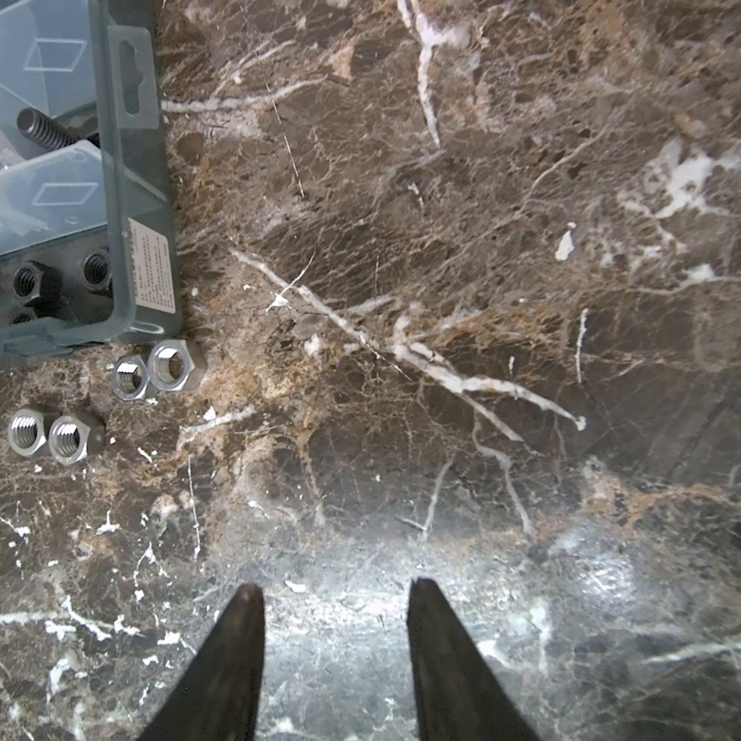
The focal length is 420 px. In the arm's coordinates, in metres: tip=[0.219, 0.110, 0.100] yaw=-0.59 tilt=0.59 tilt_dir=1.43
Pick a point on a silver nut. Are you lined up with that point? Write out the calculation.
Silver nut: at (171, 351)
Spot straight below the gripper: (392, 501)
Error right in the picture: about -0.106 m
Error up in the picture: about 0.065 m
Picture right, in the arm's axes = (cos(yaw), sin(yaw)) = (cos(-0.59), sin(-0.59)) = (0.831, -0.556)
Picture up, in the arm's axes = (-sin(yaw), cos(yaw)) = (0.556, 0.831)
Move = error right * picture right + error up * picture up = -0.106 * (0.831, -0.556) + 0.065 * (0.556, 0.831) = (-0.052, 0.113) m
New position = tip + move = (0.219, 0.110) + (-0.052, 0.113) = (0.167, 0.223) m
Length of the move = sqrt((-0.052)^2 + 0.113^2) = 0.124 m
Lined up (within 0.02 m)? 0.124 >= 0.02, so no
